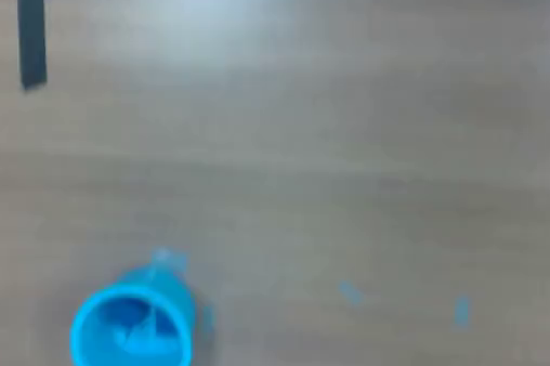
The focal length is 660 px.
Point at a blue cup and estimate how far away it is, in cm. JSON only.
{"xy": [132, 330], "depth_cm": 60.0}
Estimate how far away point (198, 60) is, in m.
0.546
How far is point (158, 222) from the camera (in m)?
0.583
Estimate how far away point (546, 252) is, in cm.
53.9
